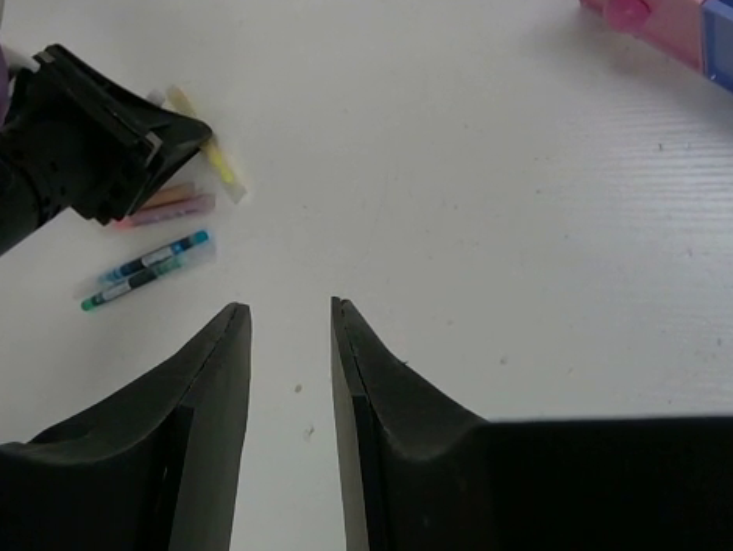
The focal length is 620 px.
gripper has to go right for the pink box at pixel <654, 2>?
Yep.

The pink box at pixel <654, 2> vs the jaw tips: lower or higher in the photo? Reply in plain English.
In the photo, the pink box at pixel <654, 2> appears higher than the jaw tips.

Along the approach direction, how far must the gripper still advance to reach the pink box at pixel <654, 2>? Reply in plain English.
Along the tool axis, the pink box at pixel <654, 2> sits beyond the tool tip by 6.2 in.

